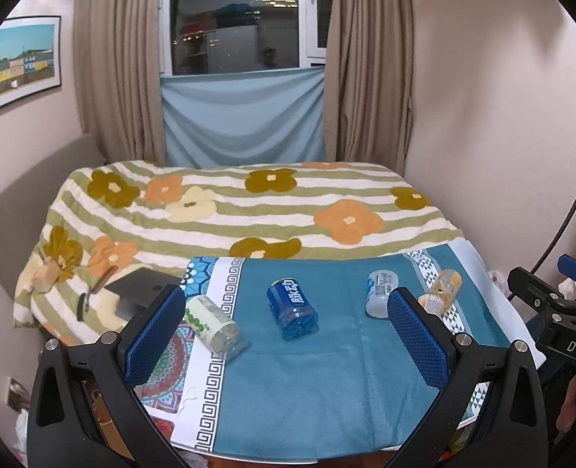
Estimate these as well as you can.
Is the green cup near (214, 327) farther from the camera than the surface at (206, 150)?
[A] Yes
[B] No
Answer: B
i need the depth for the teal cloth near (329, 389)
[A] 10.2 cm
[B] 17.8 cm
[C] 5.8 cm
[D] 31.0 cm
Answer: D
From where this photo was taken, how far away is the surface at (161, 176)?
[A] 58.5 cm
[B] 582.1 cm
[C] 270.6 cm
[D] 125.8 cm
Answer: D
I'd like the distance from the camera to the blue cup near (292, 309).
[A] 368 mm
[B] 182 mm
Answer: A
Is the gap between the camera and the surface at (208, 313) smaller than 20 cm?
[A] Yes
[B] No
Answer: B
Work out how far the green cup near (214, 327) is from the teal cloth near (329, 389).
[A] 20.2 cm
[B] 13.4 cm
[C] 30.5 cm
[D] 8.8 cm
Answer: A
